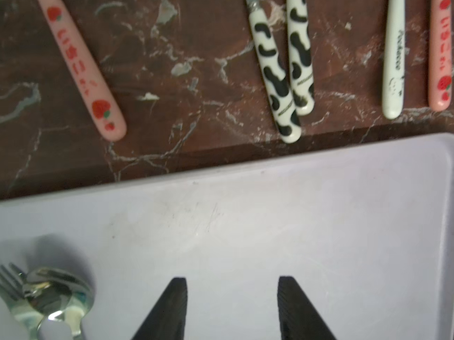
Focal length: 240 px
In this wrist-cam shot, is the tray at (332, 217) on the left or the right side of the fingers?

The answer is right.

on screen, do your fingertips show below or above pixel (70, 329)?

In the photo, the fingertips are above pixel (70, 329).

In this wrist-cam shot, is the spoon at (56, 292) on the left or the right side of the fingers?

The answer is left.

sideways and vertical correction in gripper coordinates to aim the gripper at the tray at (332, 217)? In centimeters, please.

Shift 8cm to the right and 4cm down.

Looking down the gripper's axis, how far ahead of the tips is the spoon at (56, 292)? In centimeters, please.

Still 3cm.

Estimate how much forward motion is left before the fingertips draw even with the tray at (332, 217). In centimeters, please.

The tray at (332, 217) is 9cm ahead.

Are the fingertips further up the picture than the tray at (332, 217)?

No.

